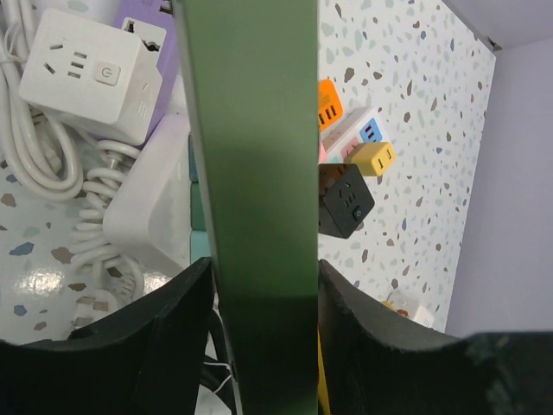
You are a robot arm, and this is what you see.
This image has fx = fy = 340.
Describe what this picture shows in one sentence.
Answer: A gripper with black fingers holds a long green object above a speckled surface, with a white plug adapter, coiled white cables and several small colourful blocks or boxes around it.
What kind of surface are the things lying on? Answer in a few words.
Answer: A white speckled, terrazzo-style surface
Estimate depth: the green strip at pixel <251, 130>. (in inches)
Answer: 3.5
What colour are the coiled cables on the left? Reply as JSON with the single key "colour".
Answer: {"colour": "white"}
